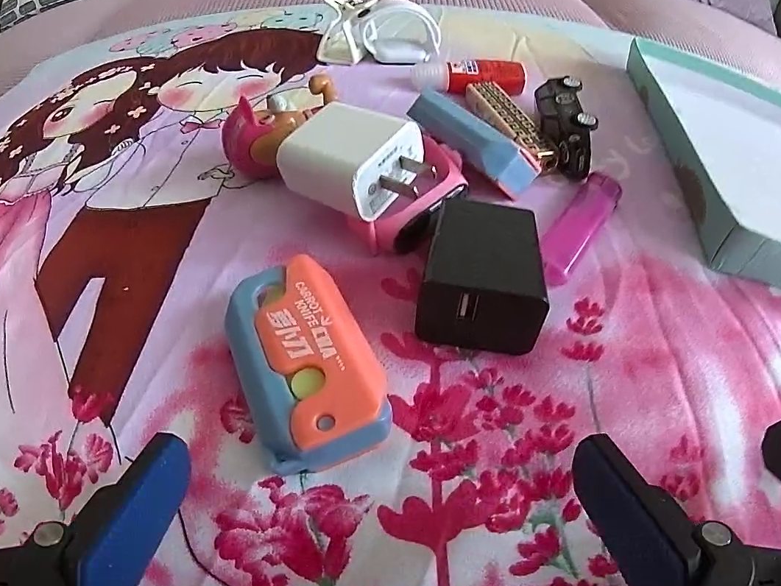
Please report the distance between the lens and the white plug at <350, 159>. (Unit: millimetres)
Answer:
Approx. 155 millimetres.
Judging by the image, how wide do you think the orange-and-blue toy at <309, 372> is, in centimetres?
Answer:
Approx. 4.1 centimetres.
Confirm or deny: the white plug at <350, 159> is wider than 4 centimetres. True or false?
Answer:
True.
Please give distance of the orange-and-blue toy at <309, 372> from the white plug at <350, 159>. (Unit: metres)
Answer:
Approx. 0.076 metres.
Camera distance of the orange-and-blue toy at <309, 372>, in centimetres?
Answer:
Approx. 13.0 centimetres.
